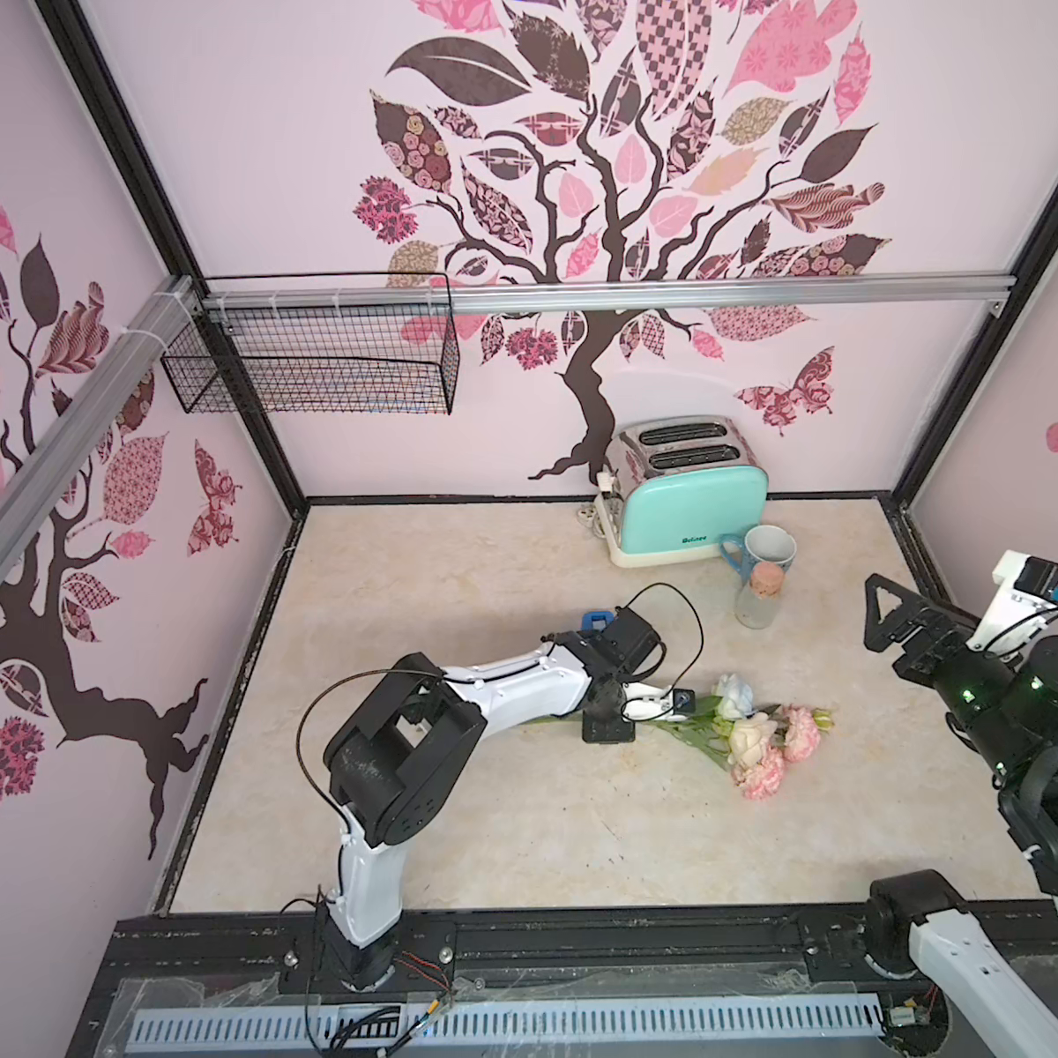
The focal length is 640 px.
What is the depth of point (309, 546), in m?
1.165
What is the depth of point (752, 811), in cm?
85.8
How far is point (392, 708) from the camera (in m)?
0.520
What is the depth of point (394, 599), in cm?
109.2
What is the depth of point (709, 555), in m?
1.111
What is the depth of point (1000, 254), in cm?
93.1
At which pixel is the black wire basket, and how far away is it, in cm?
(364, 359), 80.6 cm
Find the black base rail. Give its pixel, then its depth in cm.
(497, 957), 76.4 cm
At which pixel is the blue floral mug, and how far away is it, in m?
(764, 541), 1.048 m
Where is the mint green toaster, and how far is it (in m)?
(671, 488), 1.006 m
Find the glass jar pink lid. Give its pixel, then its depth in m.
(755, 607), 1.036 m
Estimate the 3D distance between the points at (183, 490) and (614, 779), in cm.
70.9
